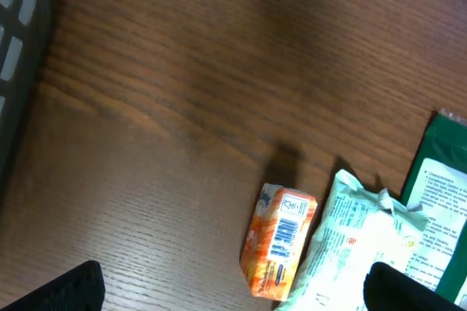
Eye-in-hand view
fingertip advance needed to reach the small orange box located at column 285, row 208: 4.0 inches.
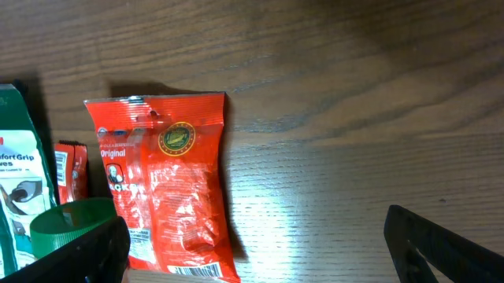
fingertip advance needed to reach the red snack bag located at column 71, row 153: 5.5 inches.
